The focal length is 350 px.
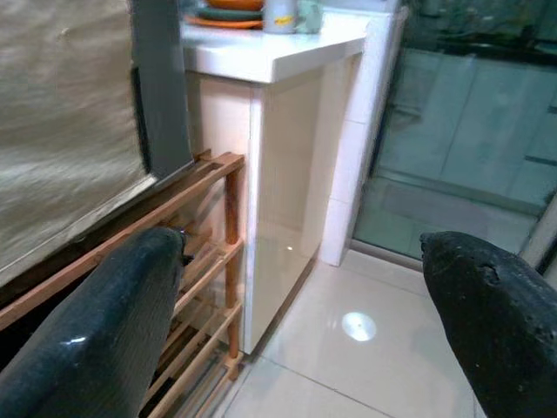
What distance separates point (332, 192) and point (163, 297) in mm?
1060

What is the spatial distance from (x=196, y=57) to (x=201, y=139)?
0.139 meters

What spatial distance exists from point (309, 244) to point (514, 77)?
750 millimetres

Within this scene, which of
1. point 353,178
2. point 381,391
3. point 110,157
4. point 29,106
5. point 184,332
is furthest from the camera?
point 353,178

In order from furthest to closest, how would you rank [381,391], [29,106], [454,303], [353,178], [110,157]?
[353,178]
[381,391]
[110,157]
[29,106]
[454,303]

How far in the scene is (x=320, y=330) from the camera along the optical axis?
1.037m

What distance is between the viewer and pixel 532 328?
0.062 metres

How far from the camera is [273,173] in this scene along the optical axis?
68.0 centimetres

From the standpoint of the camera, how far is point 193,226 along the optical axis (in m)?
0.689

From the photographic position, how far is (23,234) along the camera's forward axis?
289 mm

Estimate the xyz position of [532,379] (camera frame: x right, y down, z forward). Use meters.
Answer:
(0.044, 0.031, 0.062)

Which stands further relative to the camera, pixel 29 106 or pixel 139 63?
pixel 139 63

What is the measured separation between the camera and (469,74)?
1.029 m

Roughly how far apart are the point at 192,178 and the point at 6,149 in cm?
27.0

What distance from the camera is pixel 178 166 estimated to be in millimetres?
476

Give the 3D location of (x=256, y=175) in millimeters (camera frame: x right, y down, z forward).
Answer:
(-41, -52, 618)

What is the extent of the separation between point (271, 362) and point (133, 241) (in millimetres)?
966

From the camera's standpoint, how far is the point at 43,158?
29.0cm

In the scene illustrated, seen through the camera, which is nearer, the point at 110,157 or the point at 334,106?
the point at 110,157

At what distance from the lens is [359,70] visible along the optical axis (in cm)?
94.0

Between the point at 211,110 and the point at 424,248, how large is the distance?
53.5cm

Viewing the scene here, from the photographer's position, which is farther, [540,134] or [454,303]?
[540,134]

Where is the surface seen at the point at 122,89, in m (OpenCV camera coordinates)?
(-0.157, -0.115, 0.348)
